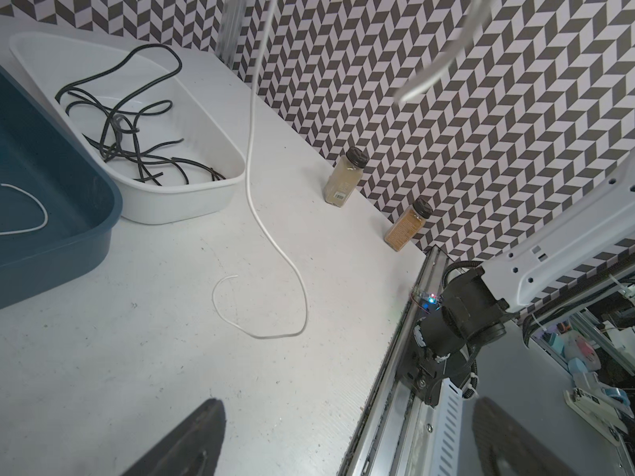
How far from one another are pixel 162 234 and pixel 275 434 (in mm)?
247

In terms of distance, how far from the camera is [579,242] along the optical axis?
0.834ft

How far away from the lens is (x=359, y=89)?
0.623m

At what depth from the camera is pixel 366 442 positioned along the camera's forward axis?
0.272 metres

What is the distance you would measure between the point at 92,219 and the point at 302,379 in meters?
0.270

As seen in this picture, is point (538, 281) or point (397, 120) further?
point (397, 120)

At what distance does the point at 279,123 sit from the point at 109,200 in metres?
0.521

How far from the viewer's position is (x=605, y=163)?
432mm

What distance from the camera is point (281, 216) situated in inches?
18.50

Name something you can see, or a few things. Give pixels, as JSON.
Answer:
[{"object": "white cable", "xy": [250, 165]}]

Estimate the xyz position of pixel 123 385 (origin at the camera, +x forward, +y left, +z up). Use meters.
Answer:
(0.230, 0.160, -0.116)

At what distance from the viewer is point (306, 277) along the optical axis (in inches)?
15.88

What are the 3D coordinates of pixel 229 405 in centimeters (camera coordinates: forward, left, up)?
(25.0, 8.2, -15.0)

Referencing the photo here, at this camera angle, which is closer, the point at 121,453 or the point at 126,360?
the point at 121,453

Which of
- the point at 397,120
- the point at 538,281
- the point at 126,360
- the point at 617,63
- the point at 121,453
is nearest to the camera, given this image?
the point at 121,453

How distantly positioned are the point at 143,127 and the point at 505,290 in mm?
548

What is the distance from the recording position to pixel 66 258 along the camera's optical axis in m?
0.223

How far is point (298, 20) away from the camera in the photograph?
65.2 cm
